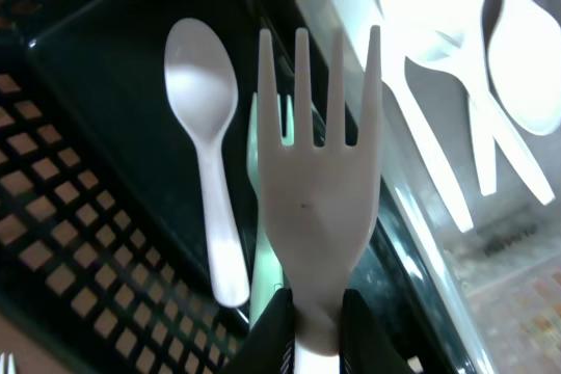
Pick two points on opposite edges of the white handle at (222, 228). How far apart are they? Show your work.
Physical size ≈ 1.7 cm
Edge pixels: (205, 231), (235, 226)
Apparent size = √((235 − 205)² + (231 − 226)²) = 30 px
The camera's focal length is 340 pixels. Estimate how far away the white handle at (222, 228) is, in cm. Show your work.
Distance from the camera = focal length × physical size / apparent size = 340 × 1.7 / 30 = 19.3 cm
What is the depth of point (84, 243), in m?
0.140
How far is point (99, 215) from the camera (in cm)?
15.3
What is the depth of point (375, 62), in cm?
10.3
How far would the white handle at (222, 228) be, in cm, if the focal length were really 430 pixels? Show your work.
Distance from the camera = focal length × physical size / apparent size = 430 × 1.7 / 30 = 24.4 cm
